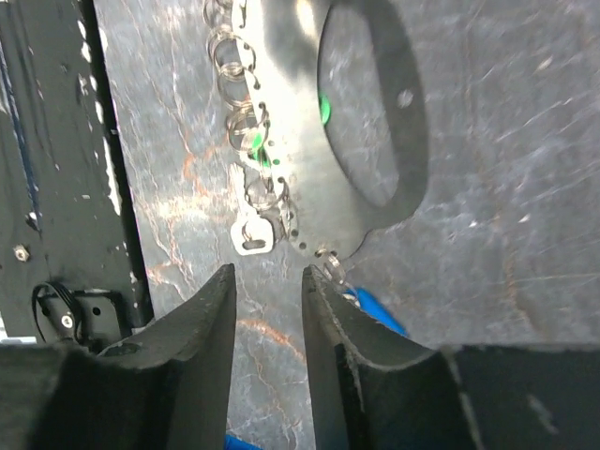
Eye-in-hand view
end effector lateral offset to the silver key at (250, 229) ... Left by 1.1 cm
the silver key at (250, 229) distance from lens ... 23.5 cm
